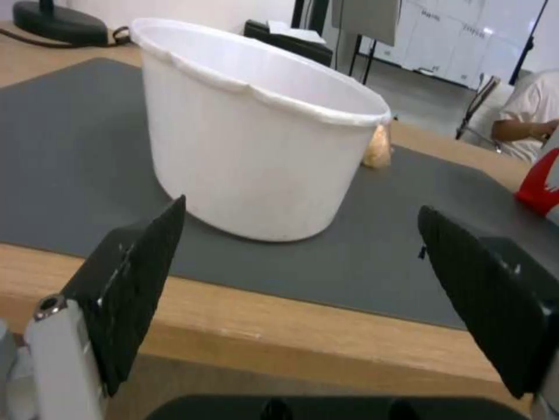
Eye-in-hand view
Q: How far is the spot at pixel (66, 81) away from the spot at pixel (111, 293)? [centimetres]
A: Around 39.4cm.
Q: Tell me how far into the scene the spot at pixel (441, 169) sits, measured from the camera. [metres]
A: Around 0.534m.
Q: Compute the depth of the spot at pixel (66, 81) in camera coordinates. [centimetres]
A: Around 35.8cm.
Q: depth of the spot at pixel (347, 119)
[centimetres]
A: Around 18.1cm.
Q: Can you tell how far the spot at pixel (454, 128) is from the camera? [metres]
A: Around 2.963m.
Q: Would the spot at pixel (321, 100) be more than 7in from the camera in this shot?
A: Yes.
